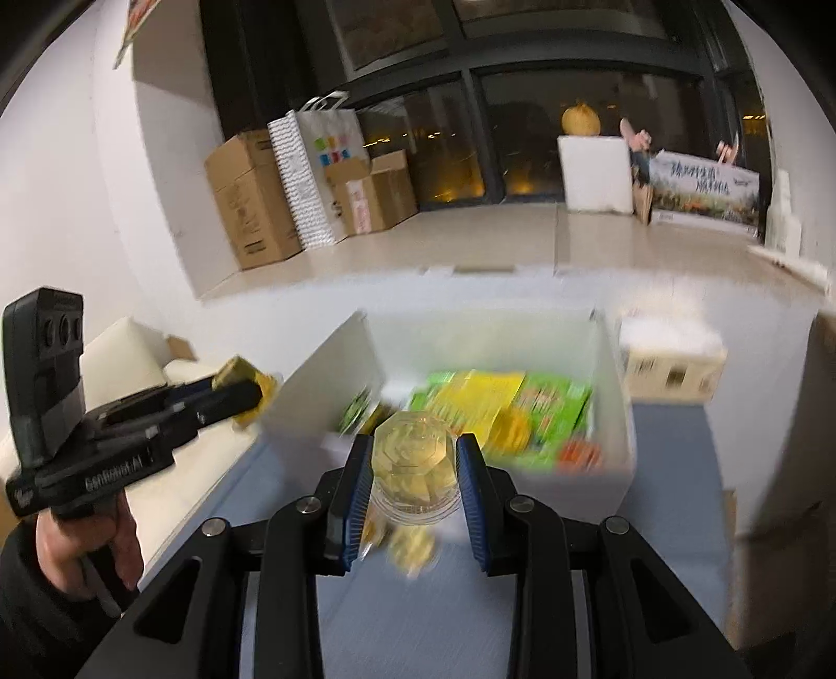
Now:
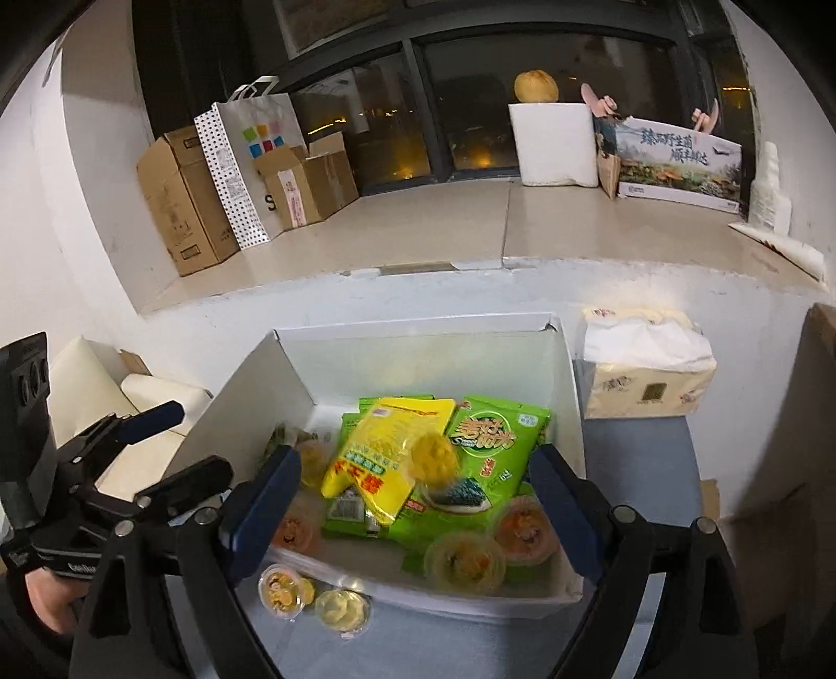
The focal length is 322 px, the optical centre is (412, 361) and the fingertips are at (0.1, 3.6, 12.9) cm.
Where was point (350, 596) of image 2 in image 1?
[418, 536]
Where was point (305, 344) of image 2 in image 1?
[391, 324]
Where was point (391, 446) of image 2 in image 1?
[470, 405]
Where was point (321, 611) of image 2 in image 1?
[390, 551]
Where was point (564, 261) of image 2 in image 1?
[605, 271]
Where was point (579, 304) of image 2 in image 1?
[616, 306]
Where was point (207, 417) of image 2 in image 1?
[294, 379]
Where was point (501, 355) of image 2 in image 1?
[555, 339]
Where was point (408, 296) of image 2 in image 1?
[476, 293]
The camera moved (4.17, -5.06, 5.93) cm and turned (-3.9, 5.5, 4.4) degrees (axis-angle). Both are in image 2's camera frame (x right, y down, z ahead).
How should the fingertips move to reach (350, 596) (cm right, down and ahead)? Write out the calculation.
Same point in image 1: (418, 536)
Lens distortion: too large to triangulate
Depth by eye ~ 18.7 cm
Right of the camera ~ -4.5 cm
Down from the camera ~ 17.2 cm
Offset = (right, down, depth) - fingertips = (-4.5, 17.2, 18.7) - (0.1, 3.6, 12.9) = (-4.6, 13.6, 5.8) cm
Is that point where the fingertips would close? no
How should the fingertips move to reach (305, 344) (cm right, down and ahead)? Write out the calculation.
Same point in image 1: (391, 324)
Lens distortion: small
With the camera's turn undone = (391, 324) rotated by (3.9, -5.5, -4.4) degrees = (356, 304)
Disparity in x = 356 - 305 = 51 px
Pixels from centre = 356 - 412 = -56 px
Depth = (focal length * move right - pixels from centre * move ahead) / disparity = (322 * 4.17 - (-56) * 5.93) / 51 = (1342.74 - (-332.08)) / 51 = 1674.82 / 51 = 32.8 cm
Right of the camera ~ -11.2 cm
Down from the camera ~ -1.8 cm
Offset = (right, down, depth) - fingertips = (-11.2, -1.8, 32.8) - (0.1, 3.6, 12.9) = (-11.3, -5.4, 19.9) cm
Is that point where the fingertips would close? no
